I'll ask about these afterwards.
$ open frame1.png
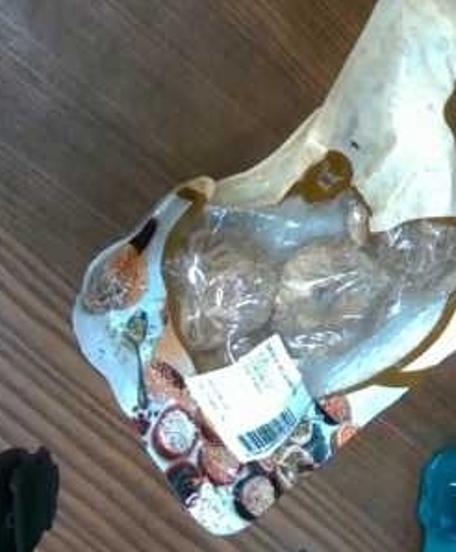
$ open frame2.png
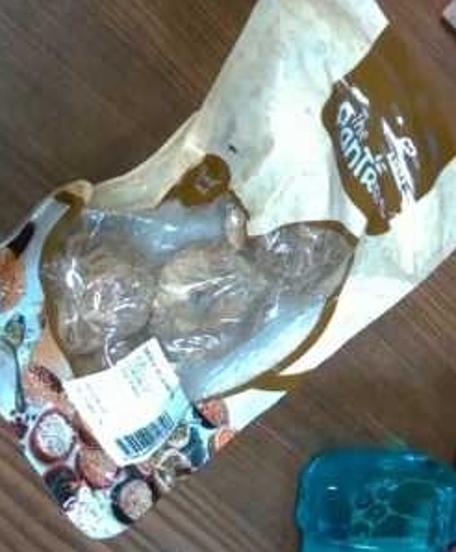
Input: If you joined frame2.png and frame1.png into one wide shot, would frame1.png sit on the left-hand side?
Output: yes
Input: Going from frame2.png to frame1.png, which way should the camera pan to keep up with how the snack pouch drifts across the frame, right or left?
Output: right
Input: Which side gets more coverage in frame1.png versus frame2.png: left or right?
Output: left
